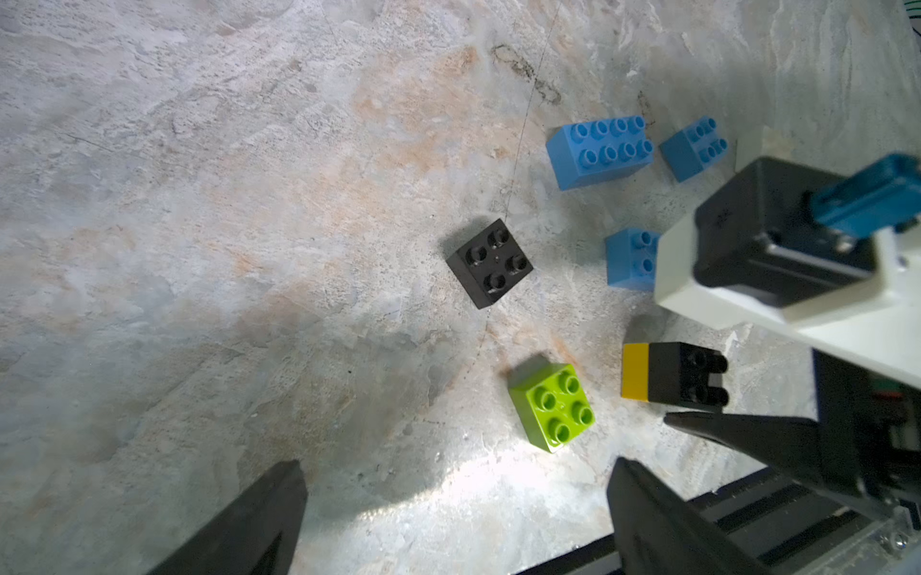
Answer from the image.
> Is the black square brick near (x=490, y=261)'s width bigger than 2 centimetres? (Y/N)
Y.
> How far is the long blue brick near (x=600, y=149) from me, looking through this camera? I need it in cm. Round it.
20 centimetres.
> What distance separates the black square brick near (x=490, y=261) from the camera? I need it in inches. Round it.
7 inches.
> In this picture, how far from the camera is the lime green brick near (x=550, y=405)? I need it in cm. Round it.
16 centimetres.
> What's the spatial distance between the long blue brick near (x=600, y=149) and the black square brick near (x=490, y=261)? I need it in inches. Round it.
4 inches.
